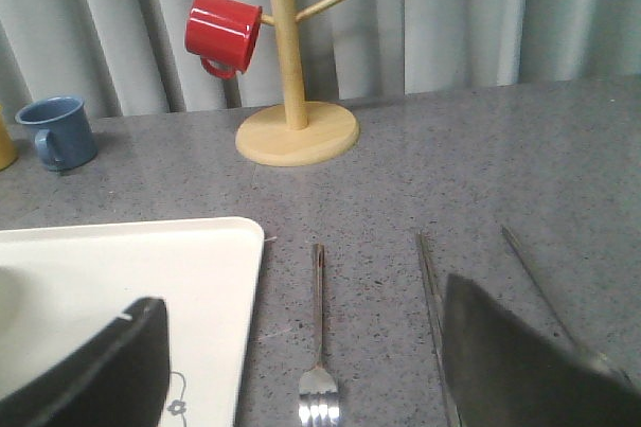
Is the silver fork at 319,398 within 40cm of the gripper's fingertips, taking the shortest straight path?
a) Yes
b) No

a)

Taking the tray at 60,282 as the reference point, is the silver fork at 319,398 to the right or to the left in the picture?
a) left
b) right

b)

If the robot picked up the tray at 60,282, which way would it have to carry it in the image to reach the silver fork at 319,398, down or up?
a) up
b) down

b)

